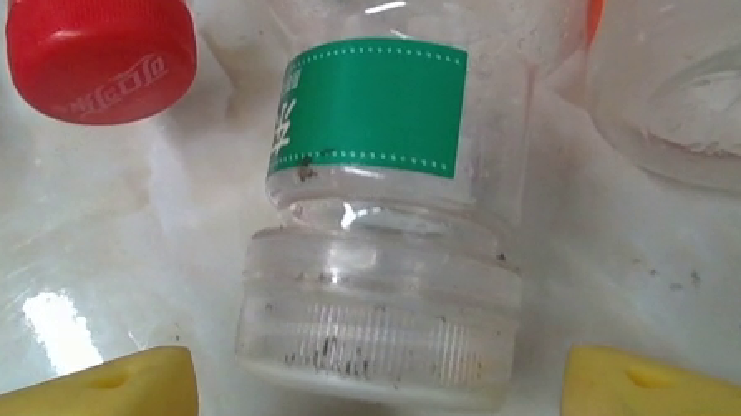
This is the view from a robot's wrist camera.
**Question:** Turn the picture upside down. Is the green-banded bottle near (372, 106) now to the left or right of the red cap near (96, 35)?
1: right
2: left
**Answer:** 2

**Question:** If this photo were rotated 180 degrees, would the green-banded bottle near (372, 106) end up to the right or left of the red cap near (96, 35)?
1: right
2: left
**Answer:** 2

